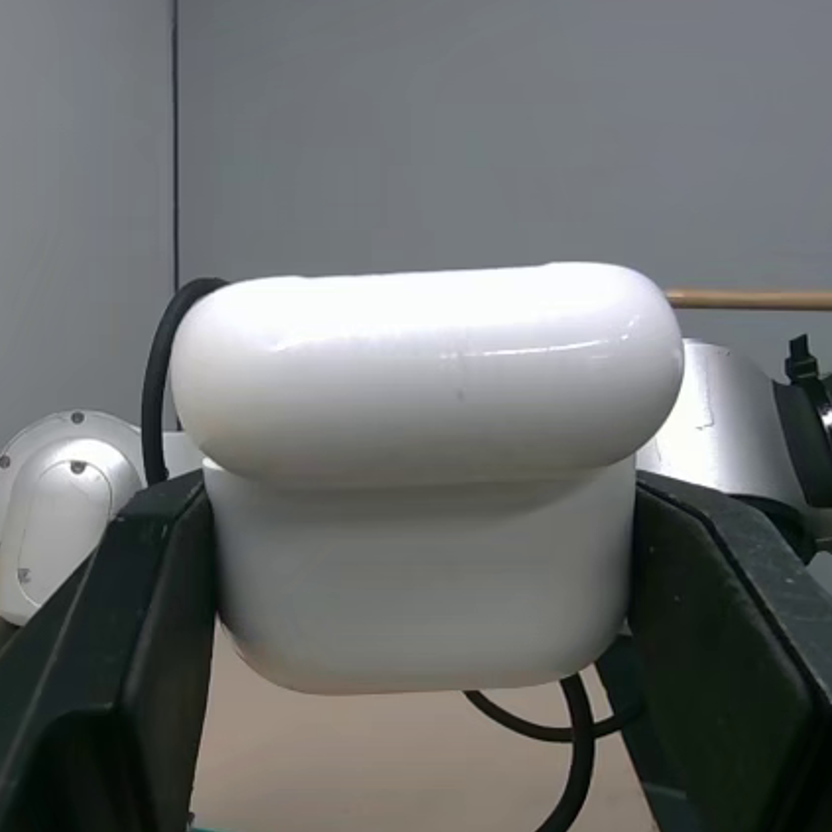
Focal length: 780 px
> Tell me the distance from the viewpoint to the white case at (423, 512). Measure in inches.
~3.4 in
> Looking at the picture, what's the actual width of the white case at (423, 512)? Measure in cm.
~4.7 cm
